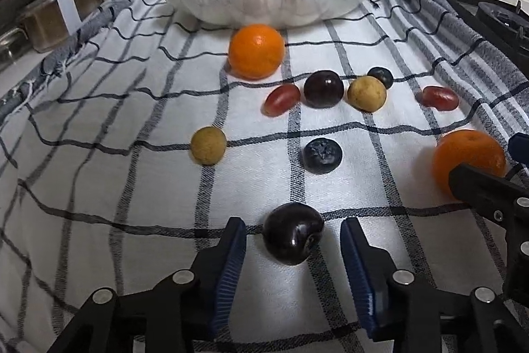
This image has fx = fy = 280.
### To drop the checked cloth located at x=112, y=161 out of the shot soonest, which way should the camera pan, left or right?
right

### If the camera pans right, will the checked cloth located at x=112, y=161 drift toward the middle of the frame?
no

